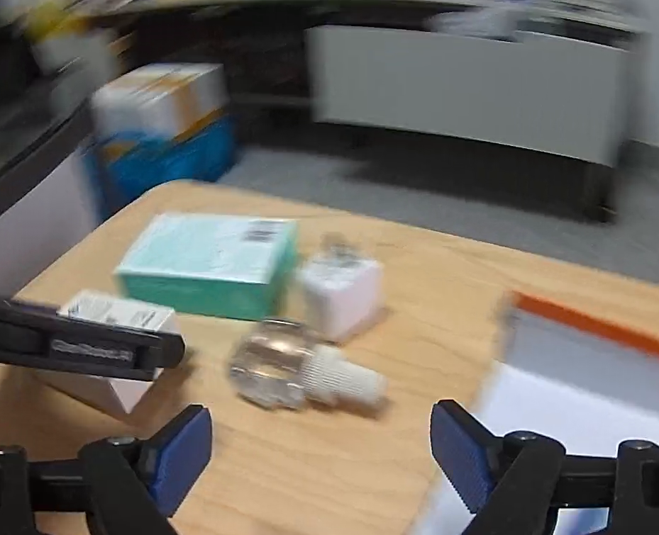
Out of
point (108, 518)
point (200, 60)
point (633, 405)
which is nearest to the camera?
point (108, 518)

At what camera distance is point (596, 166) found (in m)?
1.005

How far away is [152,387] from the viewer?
0.276 m

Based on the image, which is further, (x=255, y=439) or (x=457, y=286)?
(x=457, y=286)

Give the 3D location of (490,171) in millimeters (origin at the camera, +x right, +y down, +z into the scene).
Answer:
(404, -242, 1271)

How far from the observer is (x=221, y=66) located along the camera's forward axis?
49.60 inches

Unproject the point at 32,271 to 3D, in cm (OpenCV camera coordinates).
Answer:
(-32.6, 0.2, 51.5)

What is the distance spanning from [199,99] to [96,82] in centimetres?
33.2

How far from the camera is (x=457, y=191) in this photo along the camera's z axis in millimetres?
1201

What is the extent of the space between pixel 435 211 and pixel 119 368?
3.294 feet

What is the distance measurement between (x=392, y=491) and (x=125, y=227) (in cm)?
30.6

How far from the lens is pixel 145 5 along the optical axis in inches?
46.56

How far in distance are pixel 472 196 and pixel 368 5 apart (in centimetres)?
49.1

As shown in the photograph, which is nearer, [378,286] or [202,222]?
[378,286]

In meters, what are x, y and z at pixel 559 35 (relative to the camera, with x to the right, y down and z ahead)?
(0.444, -0.452, 0.882)

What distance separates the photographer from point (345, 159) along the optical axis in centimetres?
134.0

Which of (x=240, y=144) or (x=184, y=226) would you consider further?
(x=240, y=144)

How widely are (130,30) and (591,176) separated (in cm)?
122.1

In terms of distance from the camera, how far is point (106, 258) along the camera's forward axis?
38.0cm

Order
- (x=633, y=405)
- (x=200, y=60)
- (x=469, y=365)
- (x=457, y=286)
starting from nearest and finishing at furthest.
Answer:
(x=633, y=405), (x=469, y=365), (x=457, y=286), (x=200, y=60)

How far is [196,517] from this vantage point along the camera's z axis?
0.213 meters

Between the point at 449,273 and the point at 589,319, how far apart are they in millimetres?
121

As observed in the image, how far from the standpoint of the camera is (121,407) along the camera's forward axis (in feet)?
0.785
